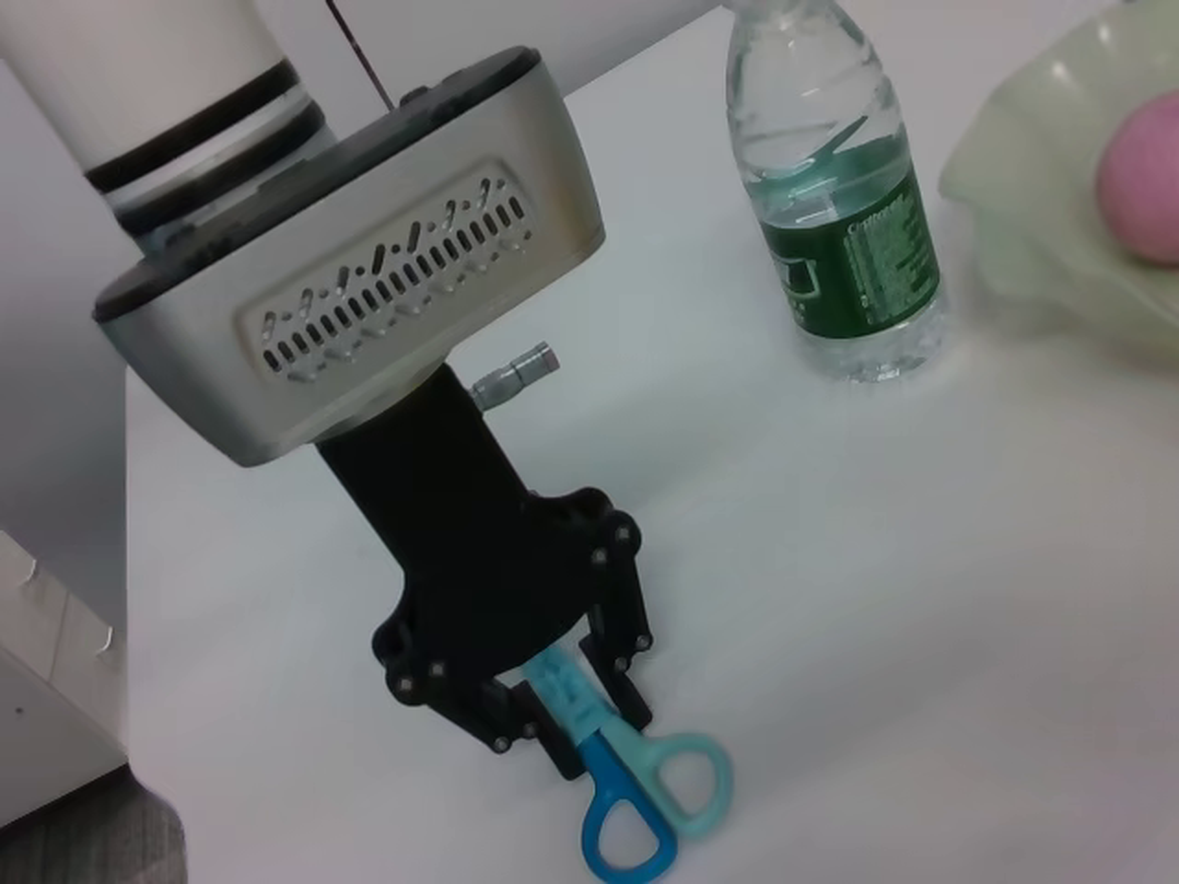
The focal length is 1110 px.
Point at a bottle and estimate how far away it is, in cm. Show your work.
Pixel: (839, 201)
Edge pixels: (751, 204), (912, 165)
Span in pixels = sqrt((912 - 751)^2 + (204 - 165)^2) = 166 px
Real span ≈ 5.8 cm
Distance = focal length * real span / span in pixels = 1110 * 5.8 / 166 = 38.8 cm
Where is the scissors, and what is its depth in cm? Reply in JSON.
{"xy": [636, 813], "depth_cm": 35.4}
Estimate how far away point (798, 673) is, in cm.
36.8
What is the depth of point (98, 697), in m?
1.60
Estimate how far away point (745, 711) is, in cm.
36.5
